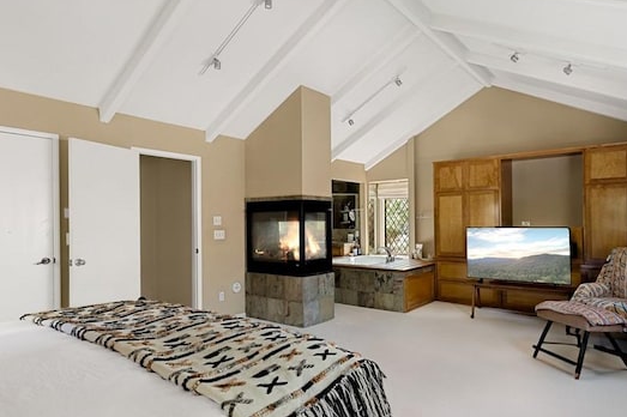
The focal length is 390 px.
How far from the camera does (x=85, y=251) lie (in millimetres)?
3536

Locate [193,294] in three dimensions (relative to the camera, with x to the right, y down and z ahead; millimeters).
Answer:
(-1418, 1021, 4616)

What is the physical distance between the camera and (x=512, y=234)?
4.73 m

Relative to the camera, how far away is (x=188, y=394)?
1186 mm

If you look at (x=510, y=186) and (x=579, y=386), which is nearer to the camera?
(x=579, y=386)

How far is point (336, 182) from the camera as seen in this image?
265 inches

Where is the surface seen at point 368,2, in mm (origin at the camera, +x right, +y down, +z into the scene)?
(525, -1935, 3719)

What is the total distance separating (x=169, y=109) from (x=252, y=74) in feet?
3.13

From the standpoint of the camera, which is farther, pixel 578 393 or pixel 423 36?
pixel 423 36

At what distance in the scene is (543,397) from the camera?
257 centimetres

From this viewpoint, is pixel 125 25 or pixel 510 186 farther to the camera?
pixel 510 186

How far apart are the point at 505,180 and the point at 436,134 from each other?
56.4 inches

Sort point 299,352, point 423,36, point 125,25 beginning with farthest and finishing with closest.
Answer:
point 423,36
point 125,25
point 299,352

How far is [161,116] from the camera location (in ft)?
14.0

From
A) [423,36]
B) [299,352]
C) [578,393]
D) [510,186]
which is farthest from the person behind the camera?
[510,186]

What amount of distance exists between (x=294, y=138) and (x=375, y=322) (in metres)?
2.41

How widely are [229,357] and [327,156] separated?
3736 millimetres

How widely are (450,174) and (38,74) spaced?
487 cm

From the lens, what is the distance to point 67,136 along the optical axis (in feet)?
12.0

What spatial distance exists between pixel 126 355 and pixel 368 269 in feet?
13.8

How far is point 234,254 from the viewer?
196 inches

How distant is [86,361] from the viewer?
146 cm

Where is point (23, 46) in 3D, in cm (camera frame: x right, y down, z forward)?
(-218, -122, 304)
